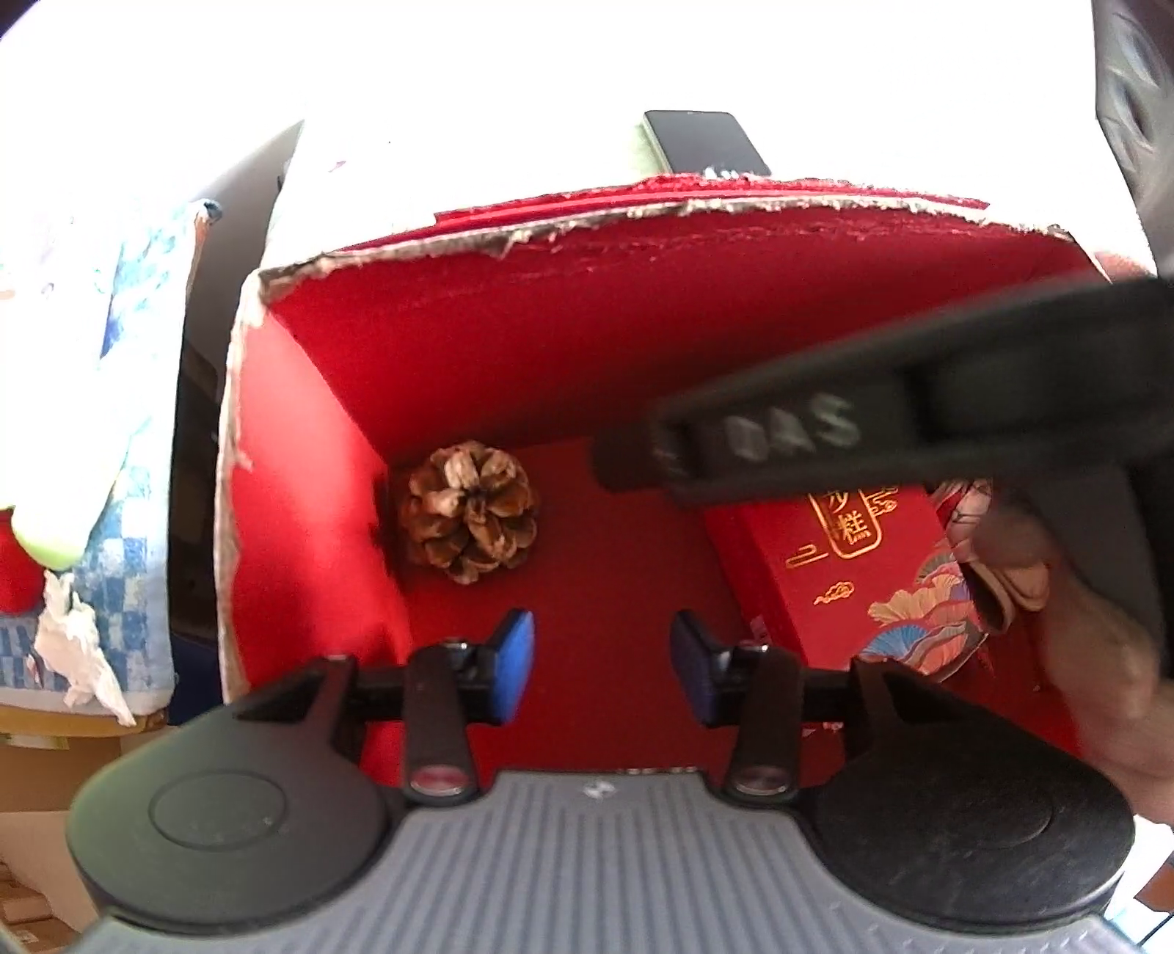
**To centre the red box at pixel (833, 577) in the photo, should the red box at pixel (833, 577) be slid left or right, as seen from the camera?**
left

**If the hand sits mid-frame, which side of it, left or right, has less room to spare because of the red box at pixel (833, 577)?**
right

